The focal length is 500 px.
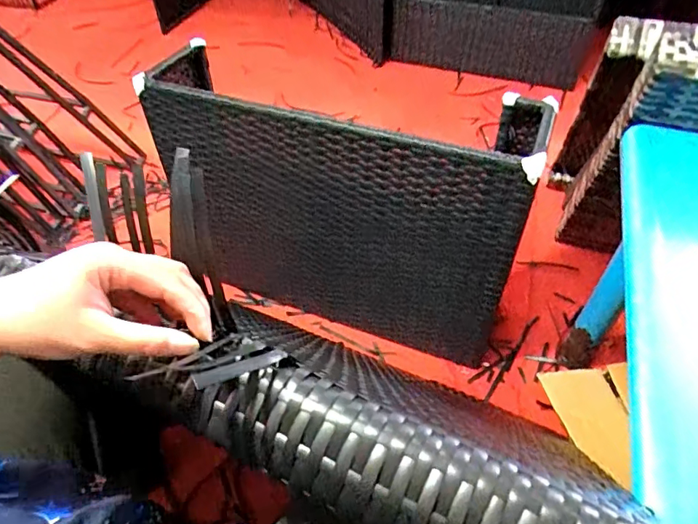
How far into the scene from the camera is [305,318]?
1156mm

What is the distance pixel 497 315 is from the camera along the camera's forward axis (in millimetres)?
1170

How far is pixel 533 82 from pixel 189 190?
4.288ft

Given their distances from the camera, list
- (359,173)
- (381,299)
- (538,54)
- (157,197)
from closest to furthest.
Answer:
(359,173) → (381,299) → (157,197) → (538,54)

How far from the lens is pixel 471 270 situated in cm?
85.0

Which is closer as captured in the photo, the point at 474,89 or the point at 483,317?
the point at 483,317

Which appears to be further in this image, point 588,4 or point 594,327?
point 588,4

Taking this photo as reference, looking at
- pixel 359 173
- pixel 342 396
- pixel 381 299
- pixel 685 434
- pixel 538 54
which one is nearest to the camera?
pixel 342 396

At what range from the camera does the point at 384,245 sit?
917 mm

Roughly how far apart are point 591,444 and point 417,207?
52.7cm

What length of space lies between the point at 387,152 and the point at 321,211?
0.790ft

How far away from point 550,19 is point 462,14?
288mm

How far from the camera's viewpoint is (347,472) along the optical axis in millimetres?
299

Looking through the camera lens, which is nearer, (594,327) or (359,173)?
(359,173)

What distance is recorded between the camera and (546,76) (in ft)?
5.769

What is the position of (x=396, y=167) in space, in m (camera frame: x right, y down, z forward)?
(0.073, -0.144, 0.762)

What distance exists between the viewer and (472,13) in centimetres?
166.5

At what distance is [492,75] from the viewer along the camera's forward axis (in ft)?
5.843

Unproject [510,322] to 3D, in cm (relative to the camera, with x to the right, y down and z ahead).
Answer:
(36.9, 13.9, 114.2)

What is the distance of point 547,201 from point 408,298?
670mm

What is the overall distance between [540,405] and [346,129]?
0.658m

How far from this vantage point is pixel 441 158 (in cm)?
71.1

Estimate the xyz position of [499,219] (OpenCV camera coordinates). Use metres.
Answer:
(0.225, -0.064, 0.748)
